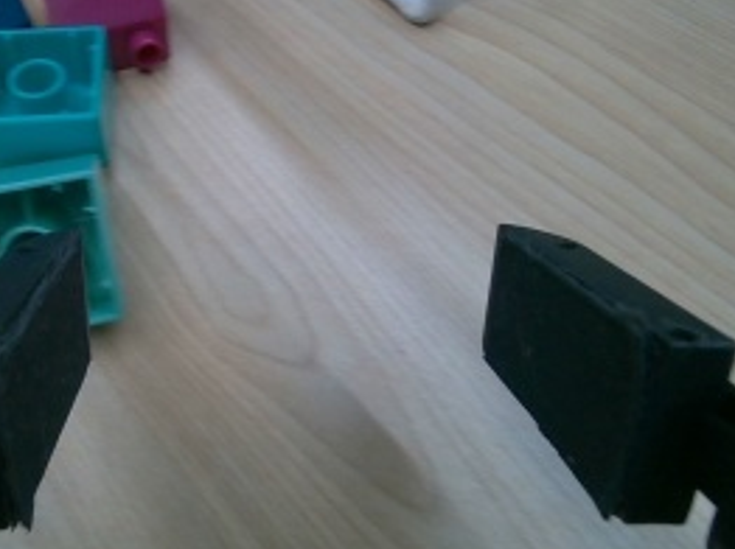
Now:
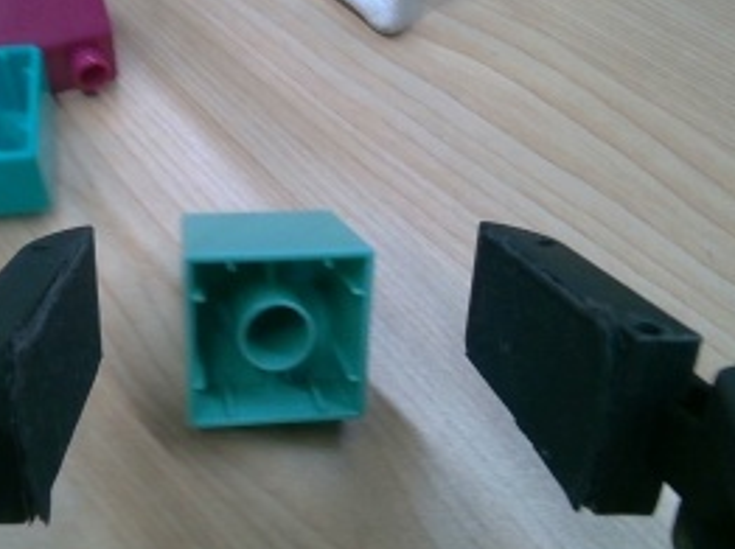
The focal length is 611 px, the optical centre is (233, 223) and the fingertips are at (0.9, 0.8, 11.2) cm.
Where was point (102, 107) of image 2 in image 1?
[155, 84]
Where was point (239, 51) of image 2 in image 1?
[281, 37]
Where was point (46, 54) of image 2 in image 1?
[109, 34]
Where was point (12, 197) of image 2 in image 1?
[77, 153]
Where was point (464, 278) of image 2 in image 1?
[482, 260]
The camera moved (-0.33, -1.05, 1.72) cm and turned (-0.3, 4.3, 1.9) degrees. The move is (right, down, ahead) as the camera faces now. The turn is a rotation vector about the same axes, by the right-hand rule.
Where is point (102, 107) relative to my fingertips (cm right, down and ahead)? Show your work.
Same point in image 1: (155, 84)
Lens distortion: small
With the camera's turn undone = (155, 84) rotated by (0.3, -4.3, -1.9) degrees = (103, 82)
Parallax in y = 82 − 107 = -25 px
Pixels from centre = 82 − 223 = -141 px
Depth = (focal length × move down − pixels from centre × move ahead) ÷ parallax = (611 × (-1.05) − (-141) × 1.72) ÷ (-25) = (-641.55 − (-242.52)) ÷ (-25) = -399.03 ÷ (-25) = 16.0 cm
Right of the camera = (x − centre x) × depth ÷ focal length = (102 − 233) × 16.0 ÷ 611 = -3.4 cm
Down from the camera = (y − centre y) × depth ÷ focal length = (107 − 223) × 16.0 ÷ 611 = -3.0 cm
Offset = (right, down, depth) − fingertips = (-3.4, -3.0, 16.0) − (0.9, 0.8, 11.2) = (-4.3, -3.8, 4.8) cm
Between the fingers? no
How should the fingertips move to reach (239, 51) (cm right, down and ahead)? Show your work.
Same point in image 1: (281, 37)
Lens distortion: small
With the camera's turn undone = (281, 37) rotated by (0.3, -4.3, -1.9) degrees = (229, 33)
Parallax in y = 33 − 51 = -18 px
Pixels from centre = 33 − 223 = -190 px
Depth = (focal length × move down − pixels from centre × move ahead) ÷ parallax = (611 × (-1.05) − (-190) × 1.72) ÷ (-18) = (-641.55 − (-326.8)) ÷ (-18) = -314.75 ÷ (-18) = 17.5 cm
Right of the camera = (x − centre x) × depth ÷ focal length = (239 − 233) × 17.5 ÷ 611 = 0.2 cm
Down from the camera = (y − centre y) × depth ÷ focal length = (51 − 223) × 17.5 ÷ 611 = -4.9 cm
Offset = (right, down, depth) − fingertips = (0.2, -4.9, 17.5) − (0.9, 0.8, 11.2) = (-0.7, -5.7, 6.3) cm
Between the fingers? no
